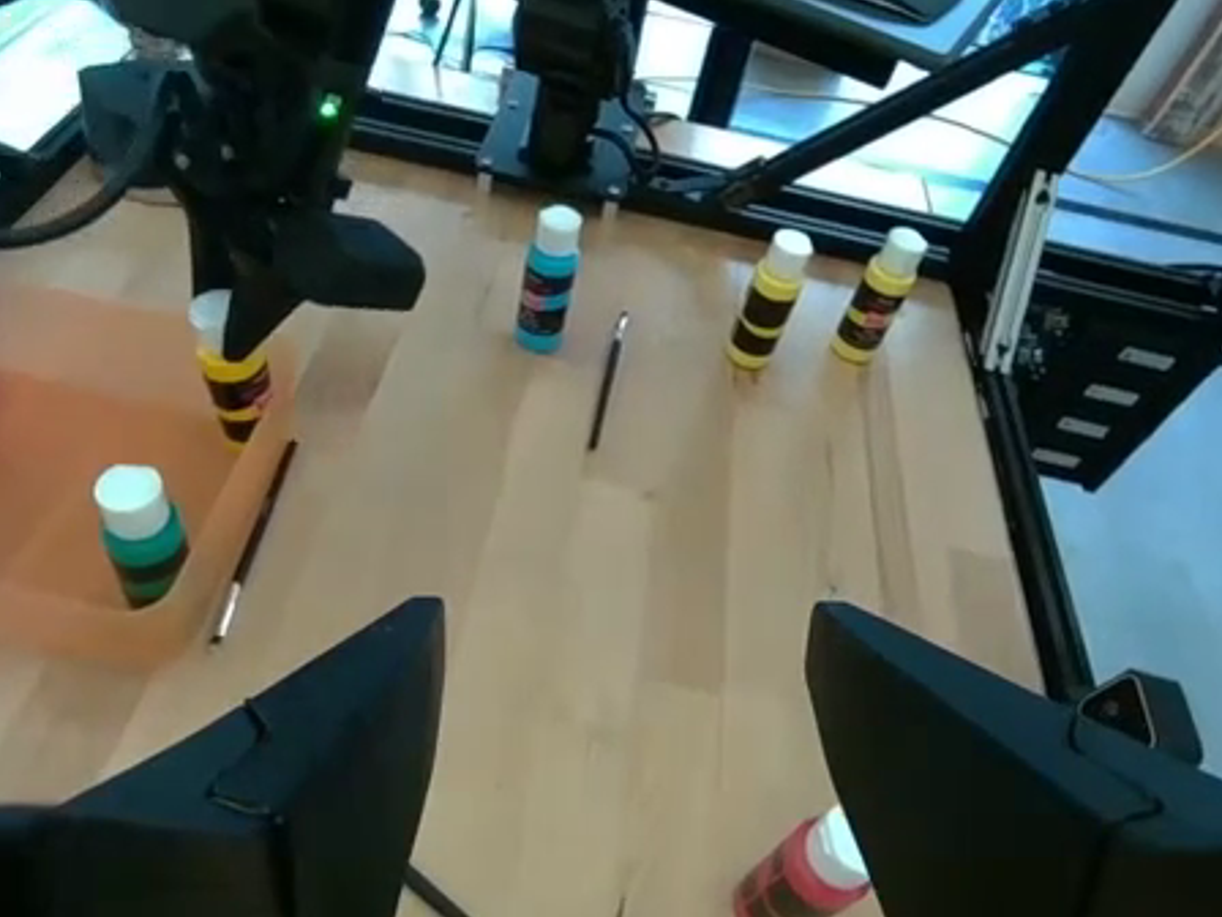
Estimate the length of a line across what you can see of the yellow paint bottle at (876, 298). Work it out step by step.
Real size ≈ 10.3 cm
Endpoints: (843, 358), (916, 230)
Size in pixels = √((916 - 843)² + (358 - 230)²) = 147 px
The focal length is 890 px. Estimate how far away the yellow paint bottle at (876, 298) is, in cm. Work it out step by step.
Depth = focal length × real size / size in pixels = 890 × 10.3 / 147 = 62.4 cm
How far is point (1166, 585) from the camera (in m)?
1.717
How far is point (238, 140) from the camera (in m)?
0.361
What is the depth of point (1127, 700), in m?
0.446
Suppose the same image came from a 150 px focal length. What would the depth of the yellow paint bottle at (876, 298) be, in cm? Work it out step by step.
Depth = focal length × real size / size in pixels = 150 × 10.3 / 147 = 10.5 cm
